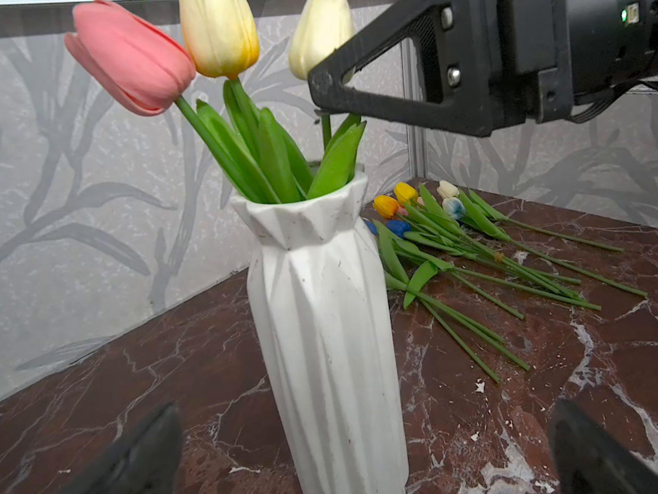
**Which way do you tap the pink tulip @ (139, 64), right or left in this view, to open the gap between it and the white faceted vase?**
Left

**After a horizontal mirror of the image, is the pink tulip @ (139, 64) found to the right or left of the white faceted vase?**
Right

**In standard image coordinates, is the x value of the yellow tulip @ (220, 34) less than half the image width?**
Yes

